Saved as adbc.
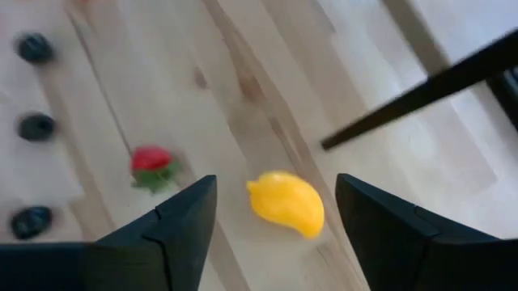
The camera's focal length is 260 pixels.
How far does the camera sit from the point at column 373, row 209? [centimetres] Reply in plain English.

The point at column 373, row 209 sits about 8.3 cm away.

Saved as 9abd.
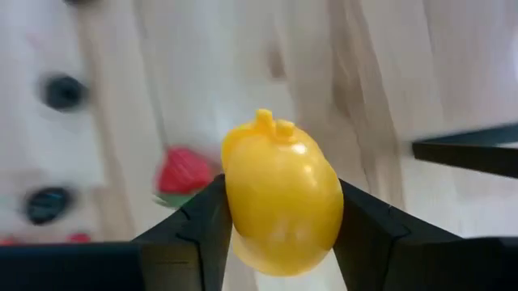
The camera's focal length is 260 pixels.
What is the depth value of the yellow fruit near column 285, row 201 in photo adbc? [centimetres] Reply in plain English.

The depth is 19.8 cm.

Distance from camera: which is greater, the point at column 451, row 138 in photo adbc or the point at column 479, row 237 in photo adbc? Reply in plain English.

The point at column 451, row 138 in photo adbc lies farther out.

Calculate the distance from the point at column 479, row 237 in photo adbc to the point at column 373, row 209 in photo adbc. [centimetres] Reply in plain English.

Somewhere around 2.7 cm.

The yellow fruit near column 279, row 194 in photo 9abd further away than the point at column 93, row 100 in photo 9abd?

nope

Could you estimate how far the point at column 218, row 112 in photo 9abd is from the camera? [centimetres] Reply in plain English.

Its depth is about 16.9 cm.

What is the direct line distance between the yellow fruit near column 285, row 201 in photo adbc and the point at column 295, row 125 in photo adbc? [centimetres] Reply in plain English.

Straight line: 7.7 cm.

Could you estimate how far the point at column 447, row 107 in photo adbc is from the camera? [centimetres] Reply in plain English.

26.5 cm, roughly.

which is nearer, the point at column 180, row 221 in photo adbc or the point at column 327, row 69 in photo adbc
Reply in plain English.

The point at column 180, row 221 in photo adbc, I think.

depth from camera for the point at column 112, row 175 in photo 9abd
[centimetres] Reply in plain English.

17.6 cm from the camera.

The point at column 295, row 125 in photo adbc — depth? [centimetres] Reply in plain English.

Close to 24.5 cm.

